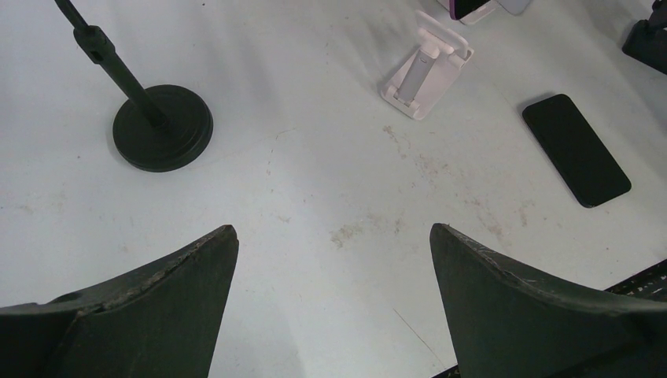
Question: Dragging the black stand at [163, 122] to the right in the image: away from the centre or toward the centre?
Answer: toward the centre

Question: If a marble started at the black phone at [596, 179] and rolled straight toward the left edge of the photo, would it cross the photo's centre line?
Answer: yes

